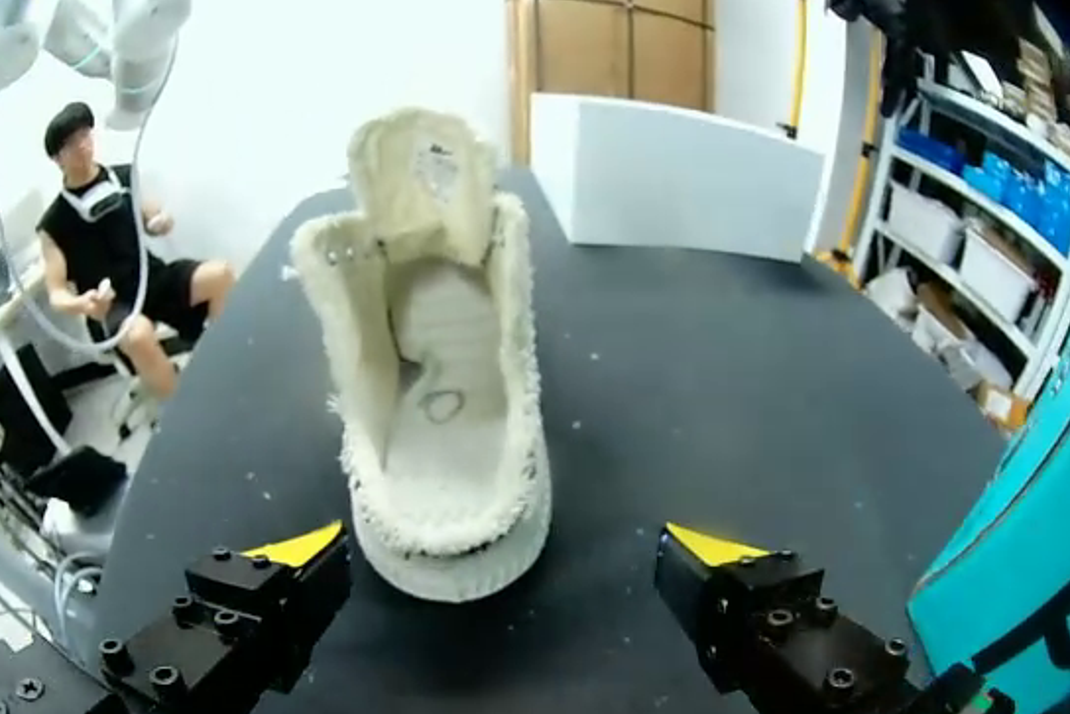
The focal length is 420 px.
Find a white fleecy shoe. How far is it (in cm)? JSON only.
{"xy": [417, 280], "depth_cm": 21.3}
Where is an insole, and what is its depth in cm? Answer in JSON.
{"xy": [443, 447], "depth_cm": 18.0}
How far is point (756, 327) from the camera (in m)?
0.277
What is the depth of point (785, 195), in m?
0.341
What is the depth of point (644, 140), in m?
0.314
